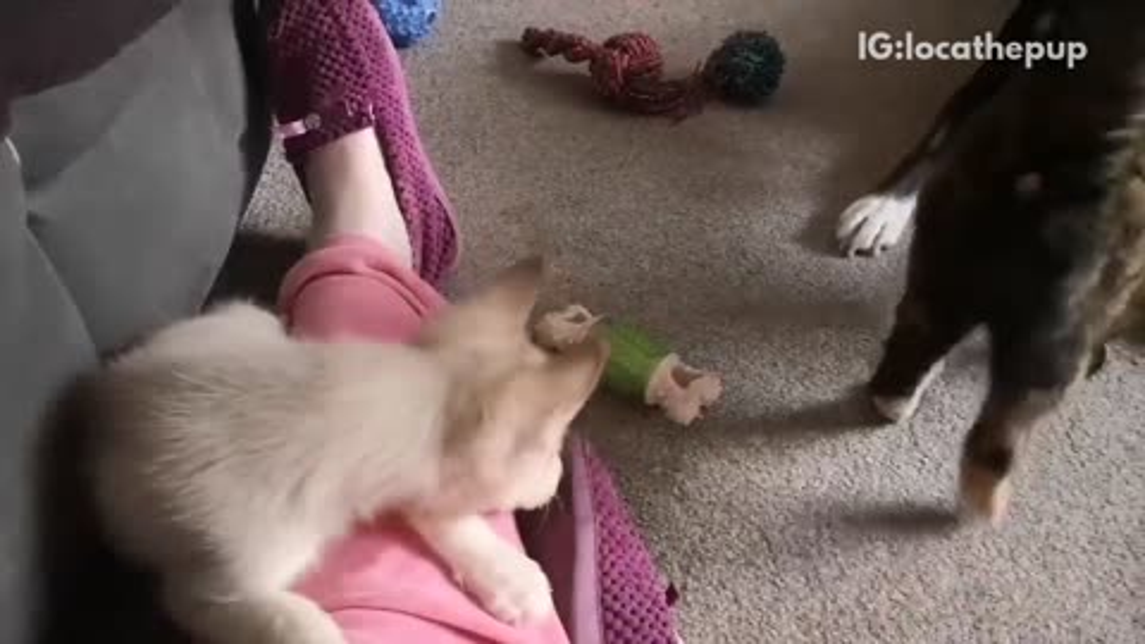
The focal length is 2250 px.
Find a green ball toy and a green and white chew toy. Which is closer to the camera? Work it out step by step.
Green ball toy: at (745, 67), depth ≈ 188.4 cm
Green and white chew toy: at (635, 363), depth ≈ 166.8 cm
Comparison: 166.8 < 188.4
Closer to the camera: green and white chew toy
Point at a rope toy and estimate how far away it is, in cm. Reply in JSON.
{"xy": [645, 70], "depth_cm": 190.2}
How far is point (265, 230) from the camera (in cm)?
177.2
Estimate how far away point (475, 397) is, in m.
1.30
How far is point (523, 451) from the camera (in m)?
1.31
